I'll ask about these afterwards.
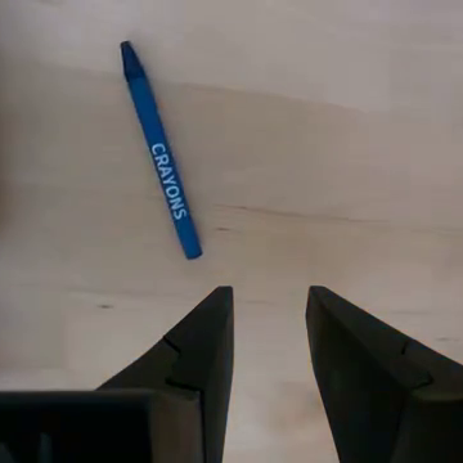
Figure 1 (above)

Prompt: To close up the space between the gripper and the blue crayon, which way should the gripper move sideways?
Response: left

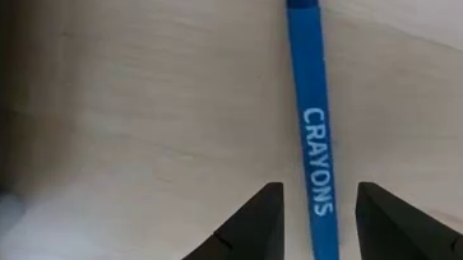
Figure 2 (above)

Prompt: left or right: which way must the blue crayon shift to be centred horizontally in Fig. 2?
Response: left

